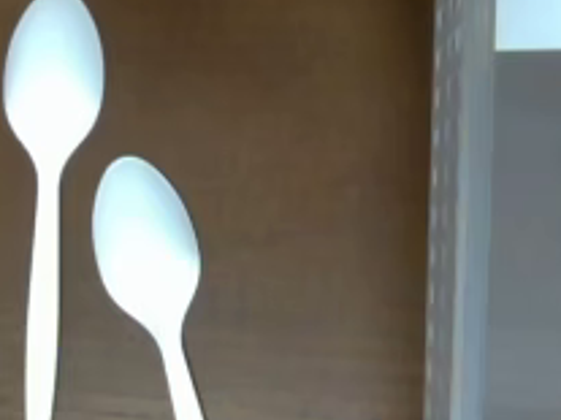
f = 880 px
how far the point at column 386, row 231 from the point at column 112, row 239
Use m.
0.099

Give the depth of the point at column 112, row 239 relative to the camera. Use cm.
31.9

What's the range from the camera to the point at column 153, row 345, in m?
0.321

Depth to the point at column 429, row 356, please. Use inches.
12.8

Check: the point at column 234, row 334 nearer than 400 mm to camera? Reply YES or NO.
YES

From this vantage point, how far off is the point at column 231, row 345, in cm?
32.3

